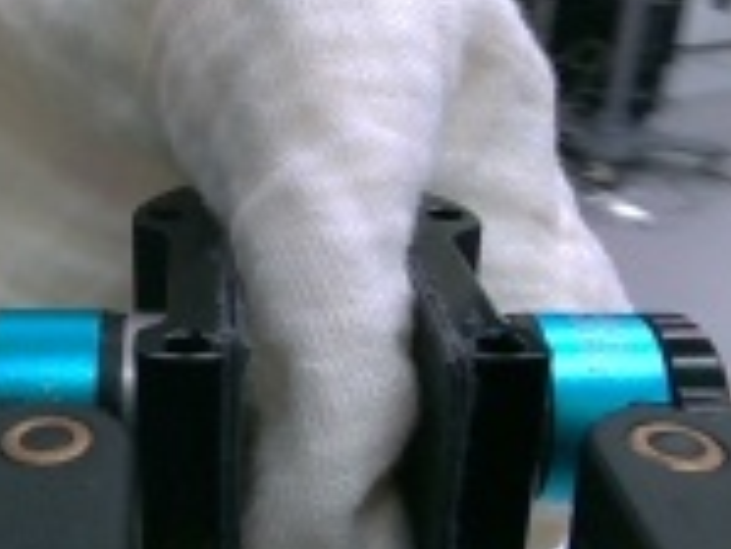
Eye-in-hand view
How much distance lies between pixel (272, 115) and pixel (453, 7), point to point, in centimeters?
3.4
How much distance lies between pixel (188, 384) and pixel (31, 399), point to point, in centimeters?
1.2
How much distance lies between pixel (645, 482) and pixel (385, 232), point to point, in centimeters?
3.2
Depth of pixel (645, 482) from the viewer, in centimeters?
7.1
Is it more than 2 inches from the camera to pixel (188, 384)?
Yes.
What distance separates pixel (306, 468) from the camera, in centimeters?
8.5
